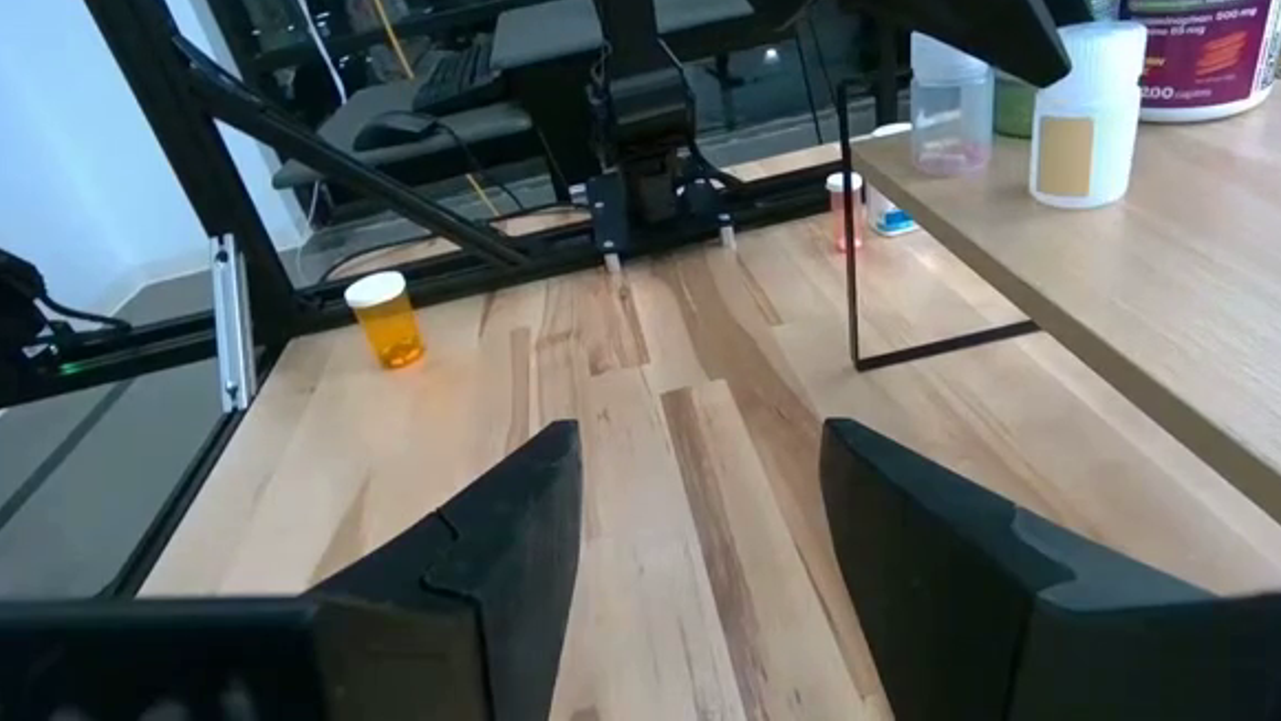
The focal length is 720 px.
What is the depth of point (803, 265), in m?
0.596
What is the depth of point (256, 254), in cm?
63.4
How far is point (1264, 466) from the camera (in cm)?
15.7
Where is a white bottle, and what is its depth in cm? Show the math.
Position in the image: (1088, 104)
Edges: (1077, 208), (1094, 22)
Size in the image = √((1094 - 1077)² + (208 - 22)²) = 187 px
True size ≈ 6.6 cm
Distance from the camera = focal length · true size / size in the image = 720 · 6.6 / 187 = 25.4 cm
